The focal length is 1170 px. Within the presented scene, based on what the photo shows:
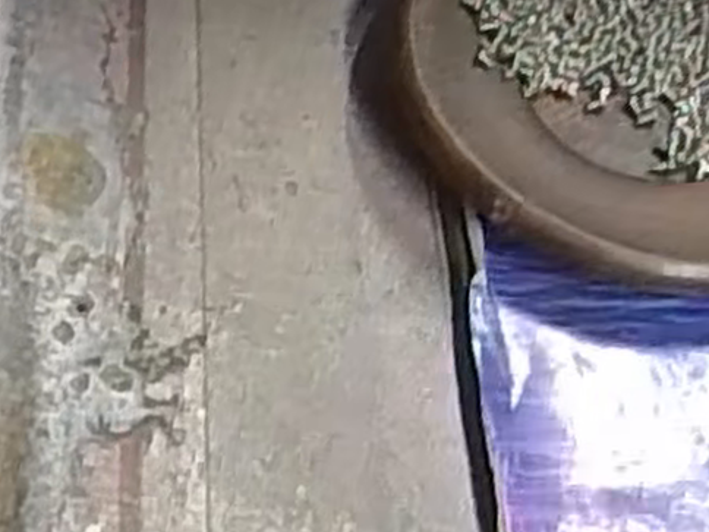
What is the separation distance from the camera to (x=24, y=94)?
26.8 centimetres

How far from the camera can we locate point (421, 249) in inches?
10.33

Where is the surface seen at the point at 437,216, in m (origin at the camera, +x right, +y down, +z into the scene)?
(0.018, -0.011, 0.267)

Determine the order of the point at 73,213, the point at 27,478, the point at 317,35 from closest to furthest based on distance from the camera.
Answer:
1. the point at 27,478
2. the point at 73,213
3. the point at 317,35

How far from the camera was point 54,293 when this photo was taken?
245 mm

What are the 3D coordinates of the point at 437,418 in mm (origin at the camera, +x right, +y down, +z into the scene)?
(16, 30, 242)

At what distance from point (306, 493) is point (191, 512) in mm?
23

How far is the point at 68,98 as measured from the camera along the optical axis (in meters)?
0.267

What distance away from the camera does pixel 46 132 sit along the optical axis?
0.262m

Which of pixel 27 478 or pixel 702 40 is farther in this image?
pixel 702 40

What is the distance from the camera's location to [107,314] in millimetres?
245

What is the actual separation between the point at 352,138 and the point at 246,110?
2.5 cm

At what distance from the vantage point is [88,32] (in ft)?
0.913

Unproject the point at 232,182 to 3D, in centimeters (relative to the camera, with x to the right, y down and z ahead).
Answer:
(-2.8, -1.9, 26.4)

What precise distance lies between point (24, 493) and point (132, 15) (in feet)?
0.399

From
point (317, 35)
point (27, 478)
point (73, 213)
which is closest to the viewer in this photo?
point (27, 478)

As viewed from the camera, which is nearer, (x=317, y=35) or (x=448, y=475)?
(x=448, y=475)

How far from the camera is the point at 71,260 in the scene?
248 mm

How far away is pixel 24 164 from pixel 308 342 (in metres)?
0.077

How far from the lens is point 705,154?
0.272 metres

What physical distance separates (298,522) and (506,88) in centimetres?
11.0

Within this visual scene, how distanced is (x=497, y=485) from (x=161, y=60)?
4.87 inches

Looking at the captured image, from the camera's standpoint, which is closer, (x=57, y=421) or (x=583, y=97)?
(x=57, y=421)
